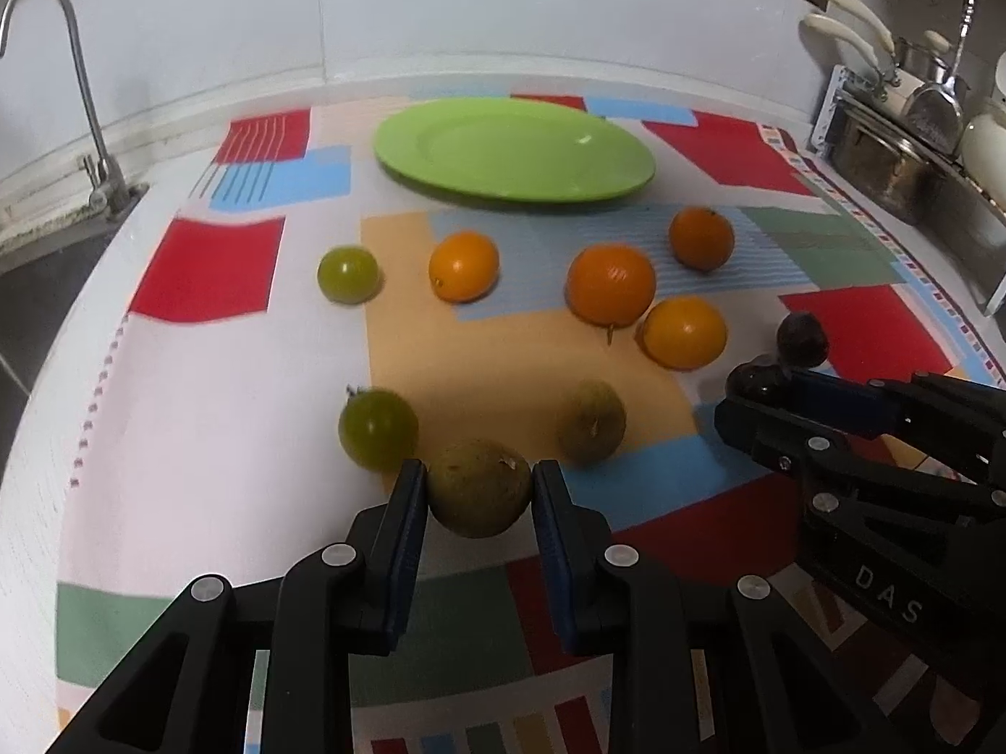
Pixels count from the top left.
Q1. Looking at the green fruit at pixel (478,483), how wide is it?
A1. 2.6 cm

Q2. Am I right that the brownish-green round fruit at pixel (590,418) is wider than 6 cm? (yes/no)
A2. No

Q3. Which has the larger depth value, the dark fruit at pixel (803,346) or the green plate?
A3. The green plate

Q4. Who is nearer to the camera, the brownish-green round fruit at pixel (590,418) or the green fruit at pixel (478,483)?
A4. The green fruit

